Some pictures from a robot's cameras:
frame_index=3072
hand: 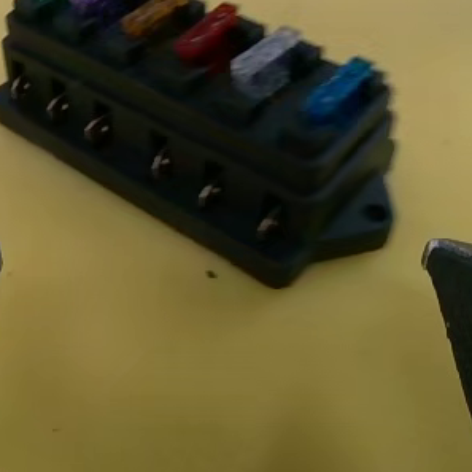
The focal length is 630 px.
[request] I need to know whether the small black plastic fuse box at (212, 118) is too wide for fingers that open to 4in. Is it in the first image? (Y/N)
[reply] N
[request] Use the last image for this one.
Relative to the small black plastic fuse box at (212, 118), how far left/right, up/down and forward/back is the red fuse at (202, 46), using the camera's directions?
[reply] left by 0.1in; up by 0.7in; forward by 0.3in
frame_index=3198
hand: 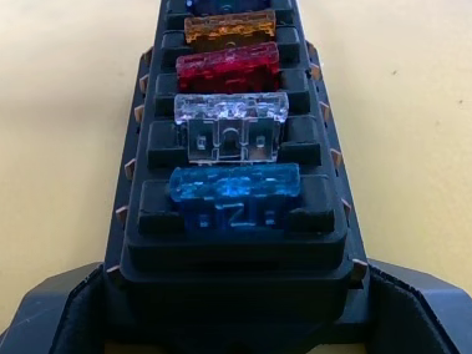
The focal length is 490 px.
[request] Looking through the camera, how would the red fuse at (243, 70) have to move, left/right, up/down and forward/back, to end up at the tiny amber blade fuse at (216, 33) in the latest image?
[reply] left by 0.2in; up by 0.5in; forward by 0.3in
